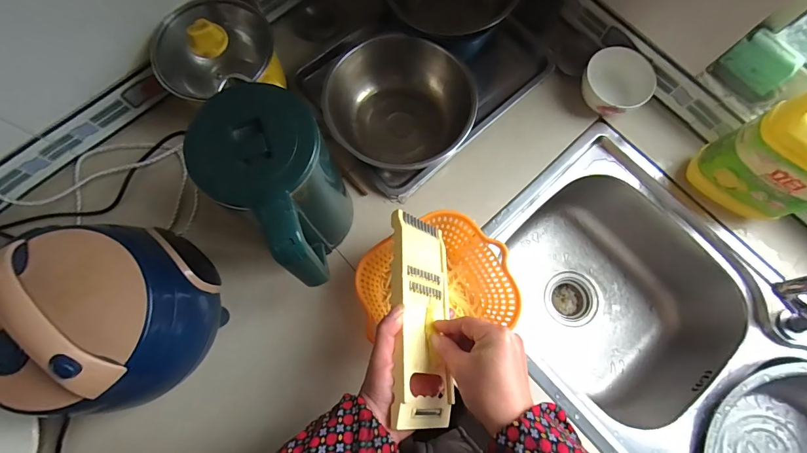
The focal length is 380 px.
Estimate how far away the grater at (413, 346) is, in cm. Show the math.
Opposite edges: (421, 220), (421, 430)
Physical size ~ 24.7 cm
Size in the image = 430 - 220 = 210 px
Depth = focal length * physical size / size in the image = 380 * 24.7 / 210 = 44.7 cm
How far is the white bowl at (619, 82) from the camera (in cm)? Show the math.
Opposite edges: (581, 82), (657, 82)
Physical size ~ 12.5 cm
Size in the image = 657 - 581 = 76 px
Depth = focal length * physical size / size in the image = 380 * 12.5 / 76 = 62.5 cm
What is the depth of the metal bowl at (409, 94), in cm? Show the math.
Opposite edges: (321, 101), (477, 101)
Physical size ~ 23.8 cm
Size in the image = 477 - 321 = 156 px
Depth = focal length * physical size / size in the image = 380 * 23.8 / 156 = 58.0 cm
